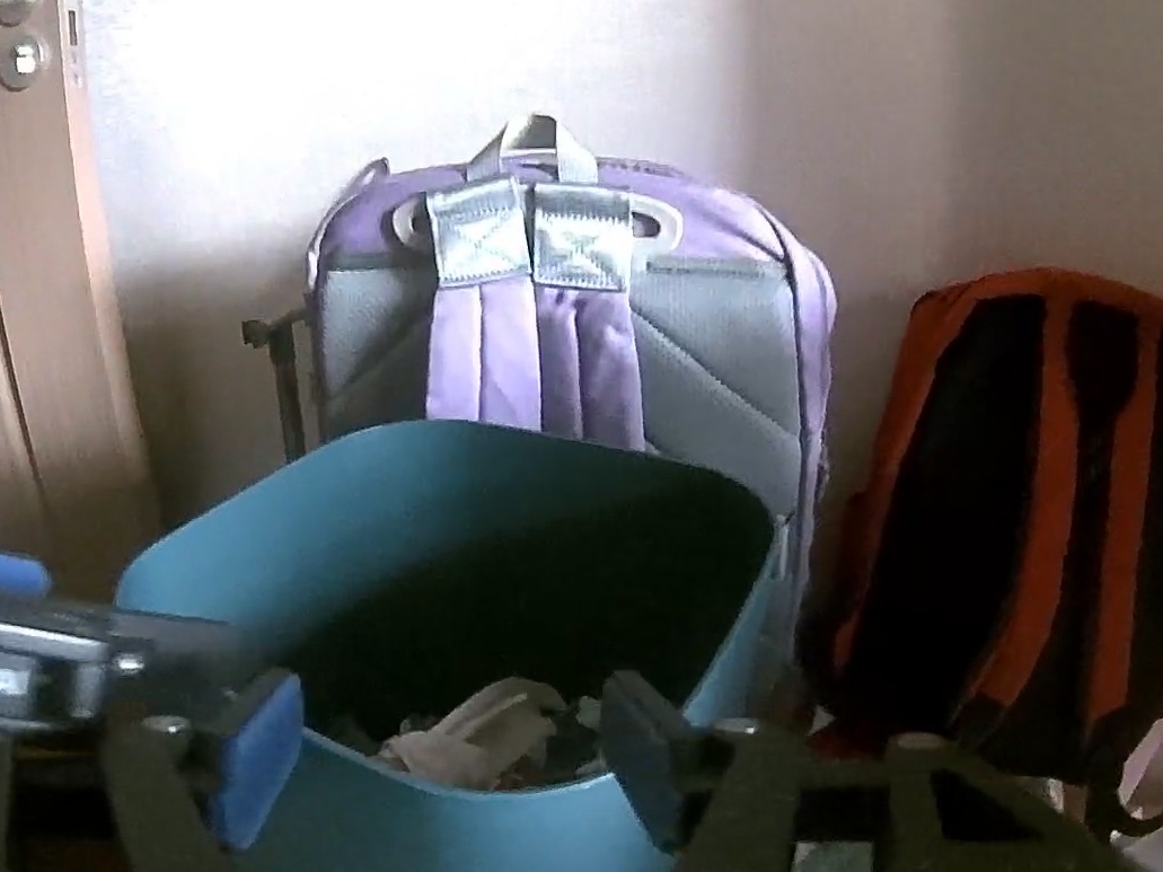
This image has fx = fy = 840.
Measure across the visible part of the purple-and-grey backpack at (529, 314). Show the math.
Physical size ≈ 31.5 cm
Opposite edges: (327, 215), (823, 460)
Size in pixels = sqrt((823 - 327)^2 + (460 - 215)^2) = 553 px
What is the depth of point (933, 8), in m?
0.430
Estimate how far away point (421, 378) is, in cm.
47.7
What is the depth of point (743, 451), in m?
0.436
